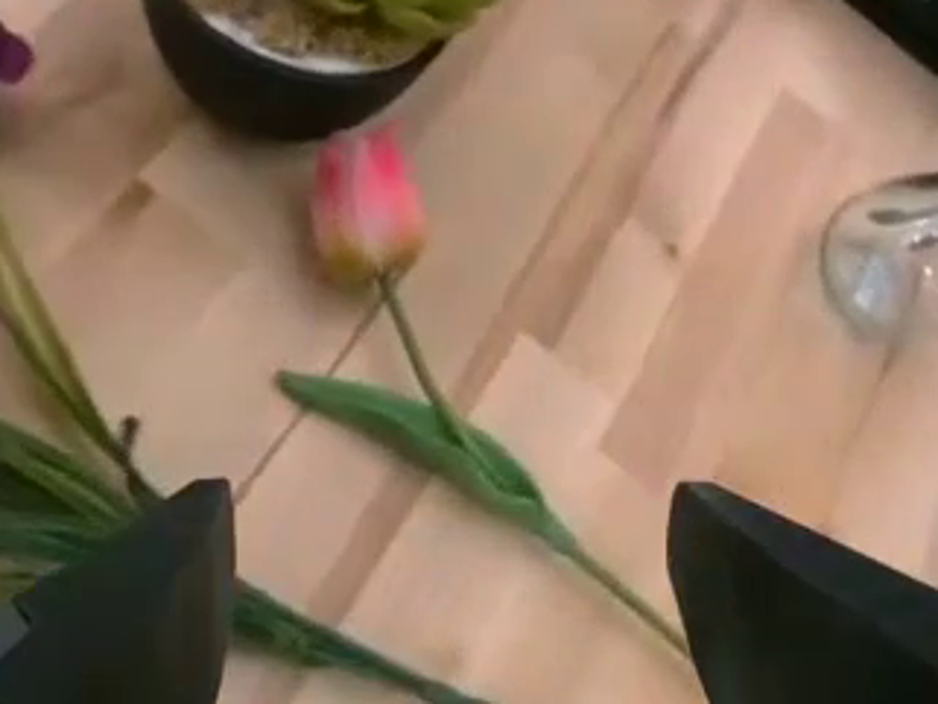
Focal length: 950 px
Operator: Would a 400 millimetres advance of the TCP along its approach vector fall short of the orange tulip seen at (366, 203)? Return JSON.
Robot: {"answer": false}
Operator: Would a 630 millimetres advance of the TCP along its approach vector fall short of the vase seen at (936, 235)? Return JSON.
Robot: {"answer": false}
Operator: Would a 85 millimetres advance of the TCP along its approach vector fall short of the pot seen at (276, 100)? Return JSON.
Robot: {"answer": true}
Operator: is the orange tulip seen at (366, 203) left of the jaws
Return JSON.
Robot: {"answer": true}
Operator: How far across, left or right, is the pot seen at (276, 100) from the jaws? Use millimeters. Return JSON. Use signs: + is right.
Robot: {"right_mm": -39}
